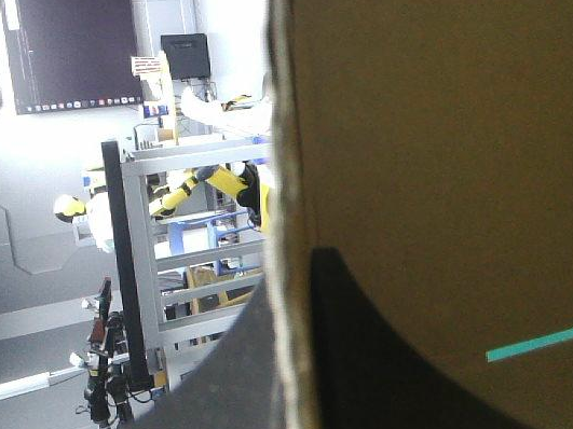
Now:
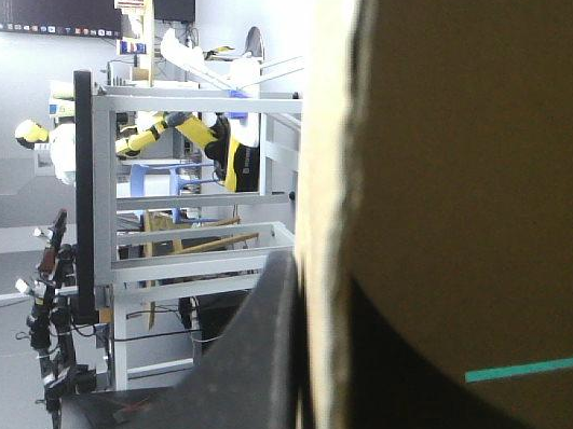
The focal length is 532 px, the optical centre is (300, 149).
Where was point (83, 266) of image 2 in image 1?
[132, 332]
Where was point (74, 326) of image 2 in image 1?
[131, 393]
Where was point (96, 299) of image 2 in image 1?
[148, 363]
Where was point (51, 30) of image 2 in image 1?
[76, 105]
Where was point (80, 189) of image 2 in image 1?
[120, 255]
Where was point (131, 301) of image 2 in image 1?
[183, 361]
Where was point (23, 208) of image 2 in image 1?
[69, 281]
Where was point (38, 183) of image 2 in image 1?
[80, 255]
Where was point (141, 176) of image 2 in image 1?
[179, 233]
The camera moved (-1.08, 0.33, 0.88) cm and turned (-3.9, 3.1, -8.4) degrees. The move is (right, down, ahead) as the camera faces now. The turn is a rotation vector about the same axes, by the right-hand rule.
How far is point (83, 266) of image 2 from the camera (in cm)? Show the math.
Same point in image 1: (132, 332)
Lens distortion: small
Corrected for the turn = (132, 332) rotated by (3.9, -3.1, 8.4) degrees = (81, 267)
Parallax in x = 81 - 83 = -2 px, too small to triangulate
Depth ≈ 159.3 cm
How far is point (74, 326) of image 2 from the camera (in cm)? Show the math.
Same point in image 1: (131, 393)
Lens distortion: small
Corrected for the turn = (131, 393) rotated by (3.9, -3.1, 8.4) degrees = (73, 326)
Parallax in x = 73 - 74 = -1 px, too small to triangulate
Depth ≈ 163.6 cm
